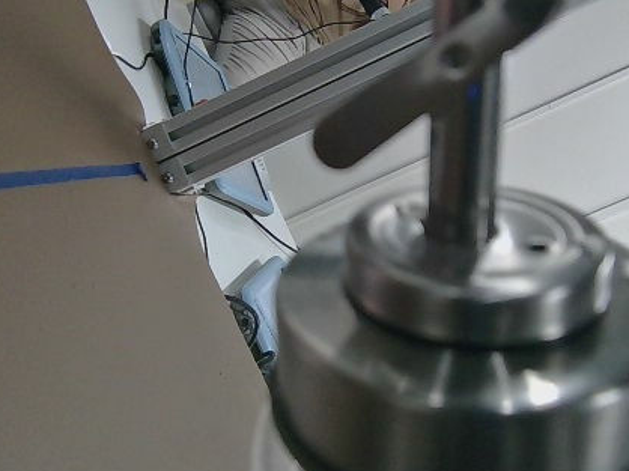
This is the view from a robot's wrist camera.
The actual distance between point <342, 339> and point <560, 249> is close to 6 centimeters.
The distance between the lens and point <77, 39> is 60 centimeters.
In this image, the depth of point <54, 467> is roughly 38 centimeters.
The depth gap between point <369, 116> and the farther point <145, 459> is 27 centimeters.
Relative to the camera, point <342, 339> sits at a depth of 17 centimeters.
